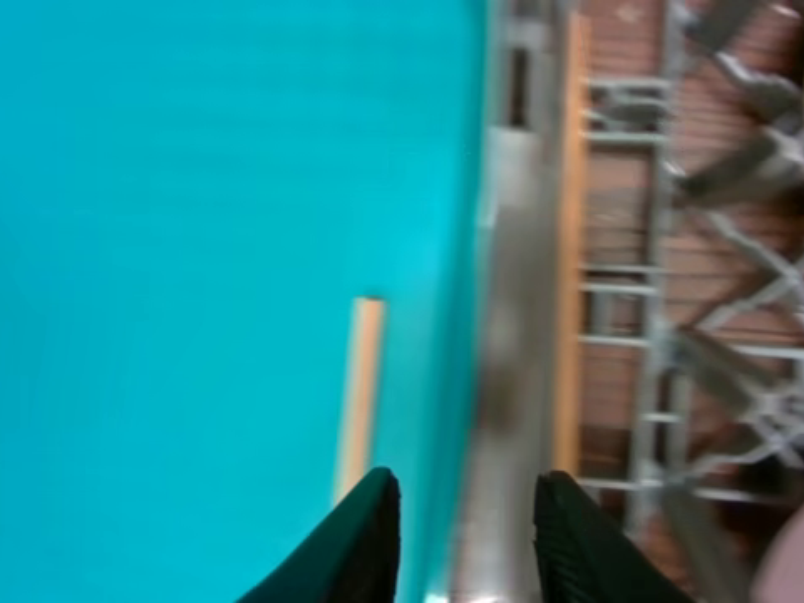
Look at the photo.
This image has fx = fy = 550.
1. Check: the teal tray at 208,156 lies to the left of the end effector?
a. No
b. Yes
b. Yes
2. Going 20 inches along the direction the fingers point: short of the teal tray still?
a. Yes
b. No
b. No
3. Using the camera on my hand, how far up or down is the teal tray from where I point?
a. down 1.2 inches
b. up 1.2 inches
b. up 1.2 inches
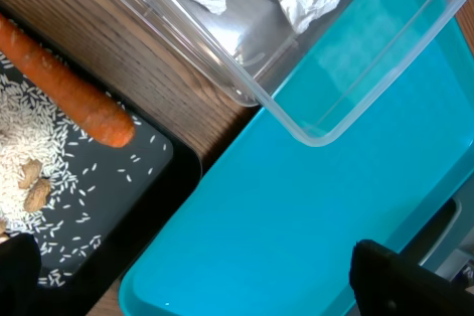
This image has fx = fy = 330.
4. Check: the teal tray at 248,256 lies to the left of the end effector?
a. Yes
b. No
b. No
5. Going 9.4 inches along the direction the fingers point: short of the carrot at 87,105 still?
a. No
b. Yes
a. No
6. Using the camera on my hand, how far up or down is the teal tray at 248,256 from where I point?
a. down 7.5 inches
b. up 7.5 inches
a. down 7.5 inches
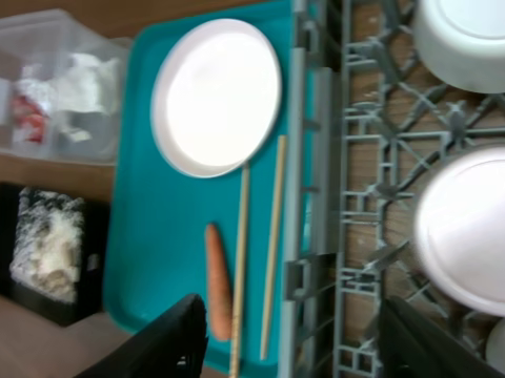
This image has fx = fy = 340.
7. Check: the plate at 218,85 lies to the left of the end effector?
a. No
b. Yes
b. Yes
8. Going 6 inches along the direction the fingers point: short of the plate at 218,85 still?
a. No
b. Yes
b. Yes
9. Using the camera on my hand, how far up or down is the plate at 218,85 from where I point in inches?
Up 0.5 inches
